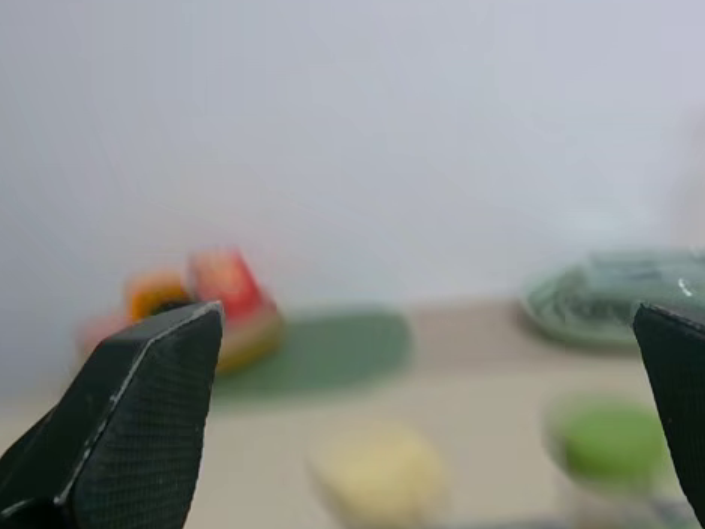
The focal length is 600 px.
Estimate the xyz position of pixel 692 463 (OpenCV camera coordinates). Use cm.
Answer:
(4.9, 2.9, 8.3)

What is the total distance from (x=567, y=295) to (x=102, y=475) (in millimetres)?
541

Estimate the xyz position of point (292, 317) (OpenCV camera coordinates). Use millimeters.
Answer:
(-67, 60, 678)

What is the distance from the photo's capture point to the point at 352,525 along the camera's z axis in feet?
0.566

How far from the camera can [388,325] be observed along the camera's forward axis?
62.1 centimetres

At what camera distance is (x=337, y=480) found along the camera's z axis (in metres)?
0.176

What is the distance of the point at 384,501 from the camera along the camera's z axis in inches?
6.78

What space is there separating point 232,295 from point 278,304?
85 millimetres

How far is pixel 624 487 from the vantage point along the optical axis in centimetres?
15.0

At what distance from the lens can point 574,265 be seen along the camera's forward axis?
638 mm

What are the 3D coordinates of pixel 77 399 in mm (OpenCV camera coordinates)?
(-31, 15, 67)

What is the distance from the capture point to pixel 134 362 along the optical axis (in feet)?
0.233

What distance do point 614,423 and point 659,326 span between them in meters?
0.083

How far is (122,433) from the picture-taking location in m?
0.066

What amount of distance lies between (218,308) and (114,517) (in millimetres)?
43

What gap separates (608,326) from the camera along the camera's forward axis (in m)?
0.506
